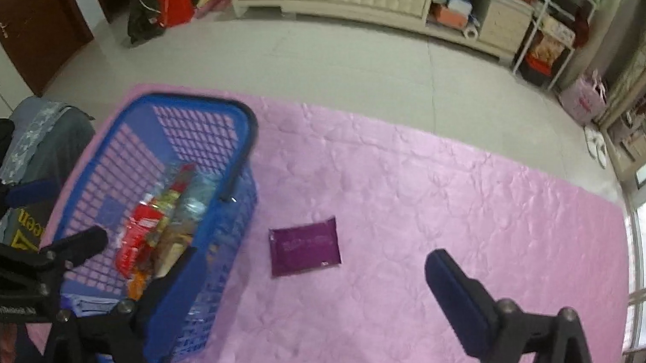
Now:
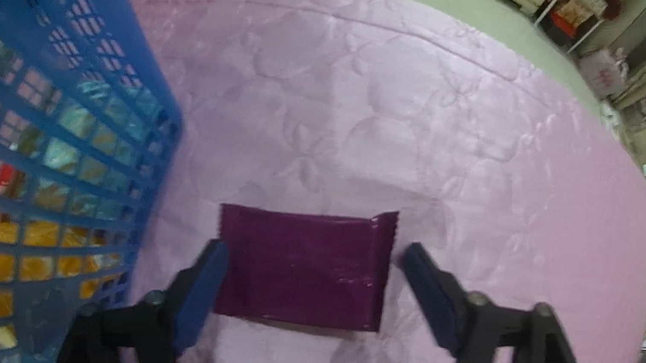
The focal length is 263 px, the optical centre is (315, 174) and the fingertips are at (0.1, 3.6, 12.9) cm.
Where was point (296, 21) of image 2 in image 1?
[307, 143]
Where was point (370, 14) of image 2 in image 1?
[344, 135]
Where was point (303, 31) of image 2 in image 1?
[311, 149]
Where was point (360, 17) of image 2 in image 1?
[338, 138]
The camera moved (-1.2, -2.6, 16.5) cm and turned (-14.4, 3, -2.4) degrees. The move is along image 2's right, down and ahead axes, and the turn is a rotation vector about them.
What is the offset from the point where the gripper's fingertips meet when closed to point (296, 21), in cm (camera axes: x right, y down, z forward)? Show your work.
In image 1: (307, 143)
Lens distortion: too large to triangulate
Estimated depth ≈ 13.9 cm
Right of the camera ≈ -1.1 cm
Down from the camera ≈ -9.2 cm
Offset = (right, down, depth) − fingertips = (-1.1, -9.2, 13.9) − (0.1, 3.6, 12.9) = (-1.2, -12.8, 1.0) cm
Between the fingers? no
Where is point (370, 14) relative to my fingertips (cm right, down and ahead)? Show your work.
In image 1: (344, 135)
Lens distortion: too large to triangulate
Estimated depth ≈ 14.4 cm
Right of the camera ≈ 3.6 cm
Down from the camera ≈ -10.3 cm
Offset = (right, down, depth) − fingertips = (3.6, -10.3, 14.4) − (0.1, 3.6, 12.9) = (3.5, -13.9, 1.5) cm
Between the fingers? no
